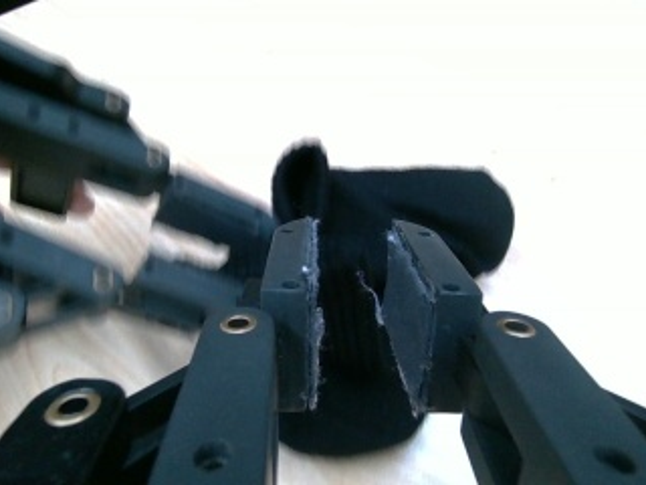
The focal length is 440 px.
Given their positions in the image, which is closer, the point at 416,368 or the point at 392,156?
the point at 416,368

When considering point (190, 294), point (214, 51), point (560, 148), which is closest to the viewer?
point (190, 294)

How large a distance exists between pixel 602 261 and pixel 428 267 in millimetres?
156

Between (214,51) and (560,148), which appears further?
(214,51)

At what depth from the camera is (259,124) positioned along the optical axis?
0.880ft

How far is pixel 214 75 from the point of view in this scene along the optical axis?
0.305 metres

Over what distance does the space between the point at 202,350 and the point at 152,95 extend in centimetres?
27.9

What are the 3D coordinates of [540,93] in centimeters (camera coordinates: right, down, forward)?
(13.2, -9.1, 26.9)

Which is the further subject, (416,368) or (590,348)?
(590,348)

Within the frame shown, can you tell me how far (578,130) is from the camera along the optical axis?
0.811 feet

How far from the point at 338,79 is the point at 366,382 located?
0.208 meters

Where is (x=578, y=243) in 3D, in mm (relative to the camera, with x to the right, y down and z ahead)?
(116, 1, 201)

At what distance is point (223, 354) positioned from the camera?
2.36 inches

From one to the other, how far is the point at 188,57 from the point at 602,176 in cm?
28.0

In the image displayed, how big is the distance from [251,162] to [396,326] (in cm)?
17.8

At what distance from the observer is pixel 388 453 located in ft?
0.500

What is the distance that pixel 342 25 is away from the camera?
1.100 feet

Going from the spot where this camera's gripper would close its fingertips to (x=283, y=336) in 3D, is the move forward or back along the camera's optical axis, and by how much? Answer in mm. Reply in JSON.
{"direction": "back", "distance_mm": 41}

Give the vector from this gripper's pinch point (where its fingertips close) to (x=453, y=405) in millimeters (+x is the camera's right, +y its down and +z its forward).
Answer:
(16, 22, -35)

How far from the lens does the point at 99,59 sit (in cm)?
32.9

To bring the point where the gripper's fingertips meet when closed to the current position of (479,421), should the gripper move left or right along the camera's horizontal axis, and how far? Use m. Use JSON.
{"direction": "right", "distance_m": 0.018}

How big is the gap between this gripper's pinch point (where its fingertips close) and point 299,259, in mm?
33

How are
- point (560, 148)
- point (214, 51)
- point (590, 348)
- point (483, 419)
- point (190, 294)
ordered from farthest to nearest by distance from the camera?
point (214, 51) → point (560, 148) → point (590, 348) → point (190, 294) → point (483, 419)

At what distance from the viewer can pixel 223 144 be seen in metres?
0.259

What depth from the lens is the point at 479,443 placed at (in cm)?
6.9

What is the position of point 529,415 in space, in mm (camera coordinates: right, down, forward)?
(25, 21, 52)

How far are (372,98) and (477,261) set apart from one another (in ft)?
0.466
